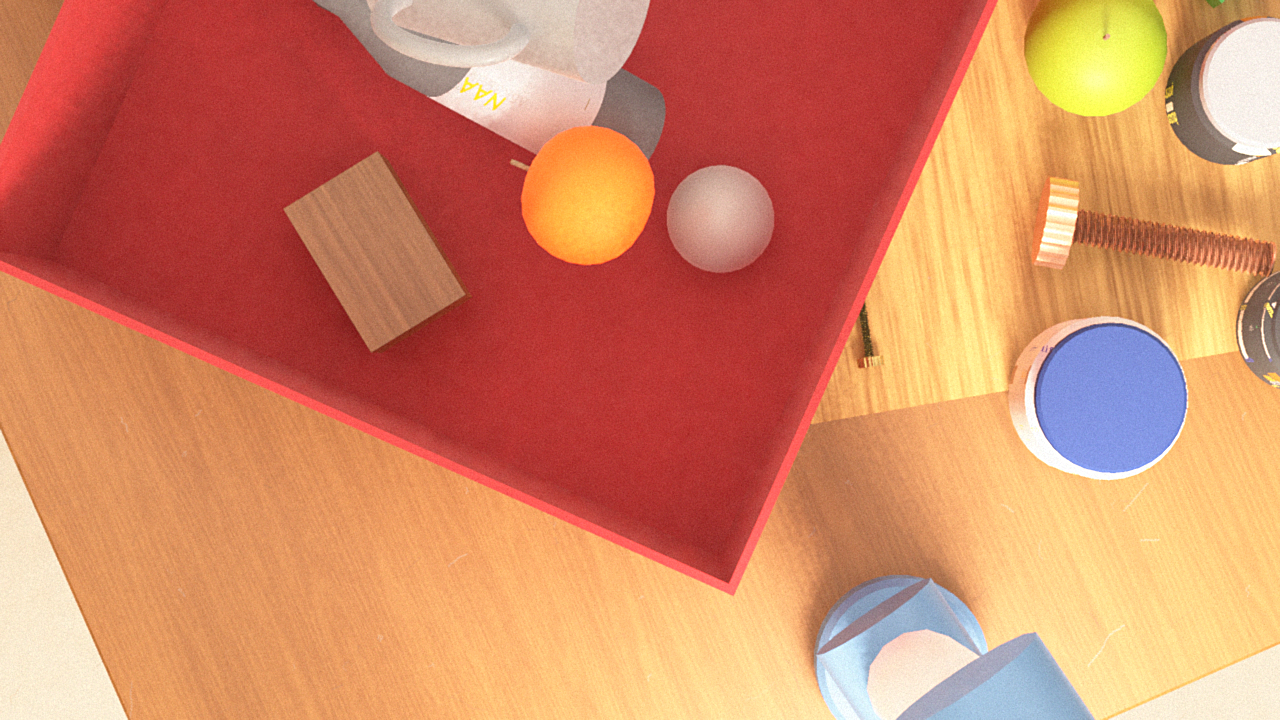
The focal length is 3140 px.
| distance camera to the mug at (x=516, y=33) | 144 cm |
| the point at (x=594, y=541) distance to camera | 169 cm |
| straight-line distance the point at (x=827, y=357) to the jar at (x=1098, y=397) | 18 cm |
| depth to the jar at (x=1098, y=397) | 159 cm |
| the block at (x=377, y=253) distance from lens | 162 cm |
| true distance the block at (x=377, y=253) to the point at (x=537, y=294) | 11 cm |
